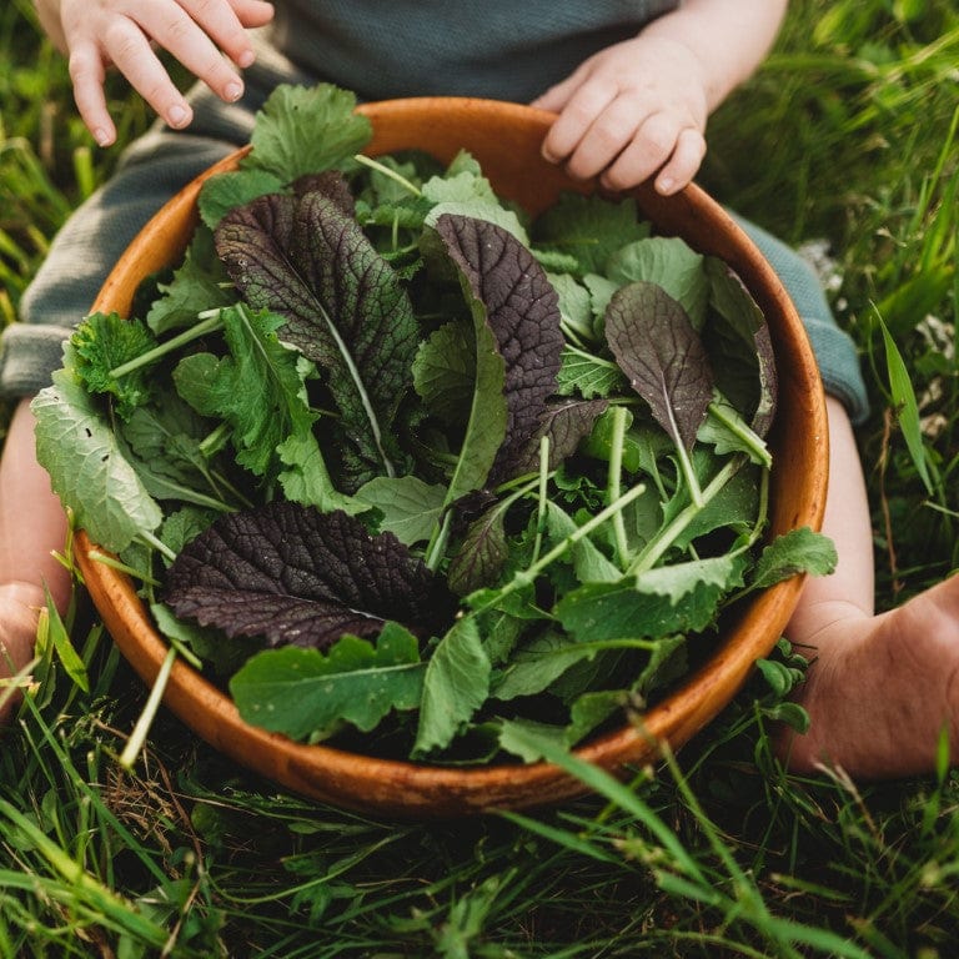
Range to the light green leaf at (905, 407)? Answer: I'd say 26 inches.
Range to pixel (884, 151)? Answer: I'd say 32 inches.
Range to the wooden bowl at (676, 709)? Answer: I'd say 21 inches.
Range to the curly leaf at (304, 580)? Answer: I'd say 22 inches.
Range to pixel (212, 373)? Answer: I'd say 23 inches.
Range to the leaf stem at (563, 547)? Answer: I'd say 22 inches.
